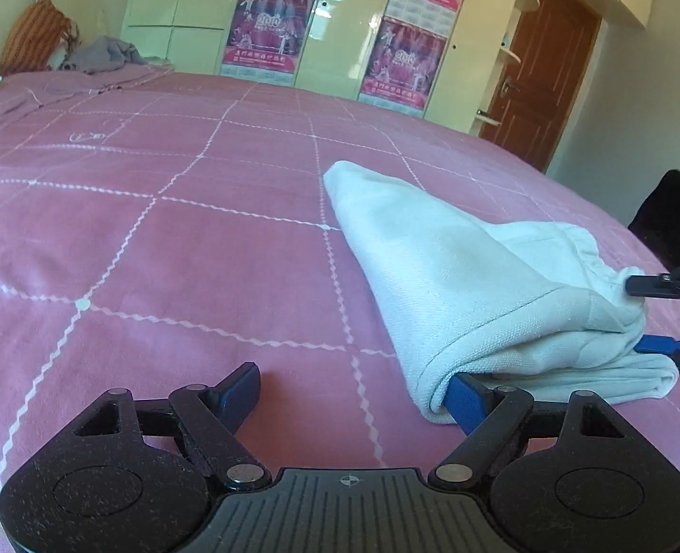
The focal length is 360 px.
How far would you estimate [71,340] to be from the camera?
13.6cm

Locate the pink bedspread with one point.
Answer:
(160, 241)

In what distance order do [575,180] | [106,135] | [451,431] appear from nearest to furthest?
[451,431], [106,135], [575,180]

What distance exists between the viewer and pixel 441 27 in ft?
5.32

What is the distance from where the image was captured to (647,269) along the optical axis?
2.059 feet

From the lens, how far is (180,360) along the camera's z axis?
152mm

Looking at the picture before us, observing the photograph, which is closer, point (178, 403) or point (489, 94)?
point (178, 403)

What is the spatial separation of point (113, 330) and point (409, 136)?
0.89 m

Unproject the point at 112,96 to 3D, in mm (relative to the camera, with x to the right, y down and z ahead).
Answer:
(-479, -384, 583)

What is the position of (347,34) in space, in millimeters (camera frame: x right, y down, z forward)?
(34, -1265, 1590)

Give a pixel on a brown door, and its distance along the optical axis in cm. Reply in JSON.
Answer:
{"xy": [541, 65], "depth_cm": 224.6}

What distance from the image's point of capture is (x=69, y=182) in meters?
0.28

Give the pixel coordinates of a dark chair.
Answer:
[674,213]

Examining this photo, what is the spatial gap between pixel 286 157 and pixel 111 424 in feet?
1.43

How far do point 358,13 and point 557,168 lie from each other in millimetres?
2315

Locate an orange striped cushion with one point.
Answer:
[31, 36]

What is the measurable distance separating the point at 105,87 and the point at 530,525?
3.371 feet

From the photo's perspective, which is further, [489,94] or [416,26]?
[489,94]

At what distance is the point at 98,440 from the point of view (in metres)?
0.06

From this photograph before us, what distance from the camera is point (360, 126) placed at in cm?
79.7

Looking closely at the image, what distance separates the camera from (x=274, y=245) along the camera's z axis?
26.1cm
